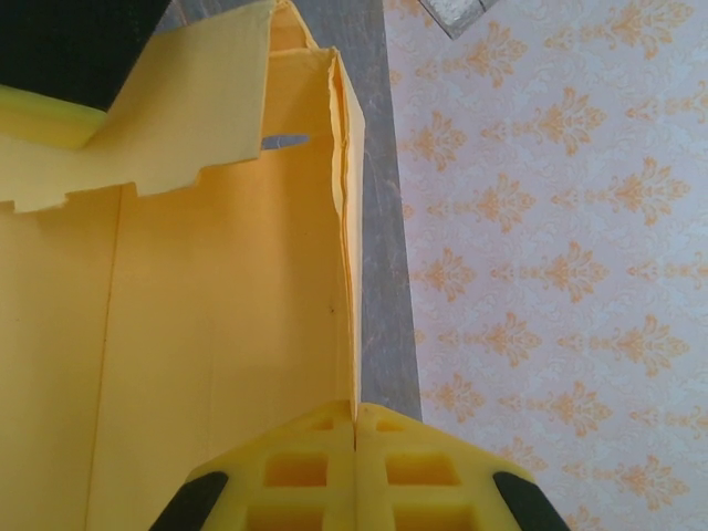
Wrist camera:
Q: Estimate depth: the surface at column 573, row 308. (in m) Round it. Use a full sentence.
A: The surface at column 573, row 308 sits 0.42 m from the camera.
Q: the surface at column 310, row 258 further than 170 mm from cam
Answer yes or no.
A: No.
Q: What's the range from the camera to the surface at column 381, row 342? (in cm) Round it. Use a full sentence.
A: The z-distance from the camera to the surface at column 381, row 342 is 39 cm.
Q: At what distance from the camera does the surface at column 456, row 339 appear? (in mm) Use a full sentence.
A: In camera coordinates, the surface at column 456, row 339 has a depth of 479 mm.
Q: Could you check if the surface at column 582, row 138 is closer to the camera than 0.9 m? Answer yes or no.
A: Yes.
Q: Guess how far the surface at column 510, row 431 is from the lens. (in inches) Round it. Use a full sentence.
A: In this image, the depth of the surface at column 510, row 431 is roughly 19 in.
